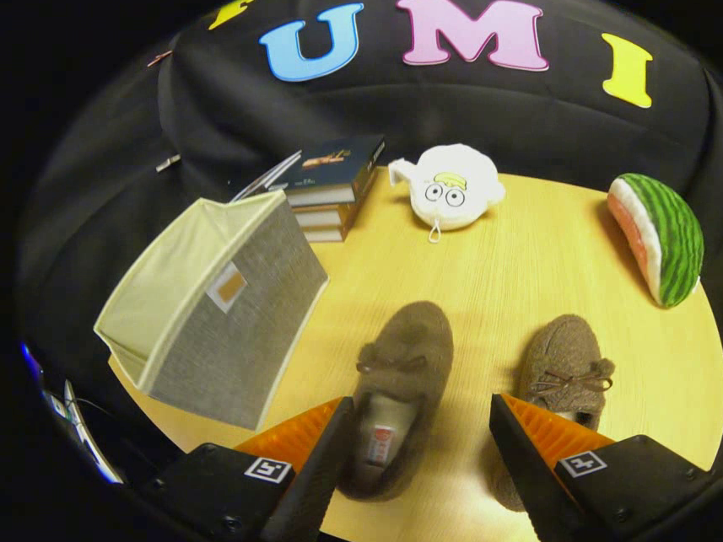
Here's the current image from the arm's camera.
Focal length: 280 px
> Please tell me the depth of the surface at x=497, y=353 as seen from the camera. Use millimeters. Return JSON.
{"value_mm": 267}
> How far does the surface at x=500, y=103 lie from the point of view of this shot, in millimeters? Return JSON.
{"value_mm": 504}
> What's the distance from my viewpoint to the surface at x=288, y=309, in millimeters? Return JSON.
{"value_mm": 332}
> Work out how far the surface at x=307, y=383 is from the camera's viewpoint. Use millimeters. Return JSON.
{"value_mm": 304}
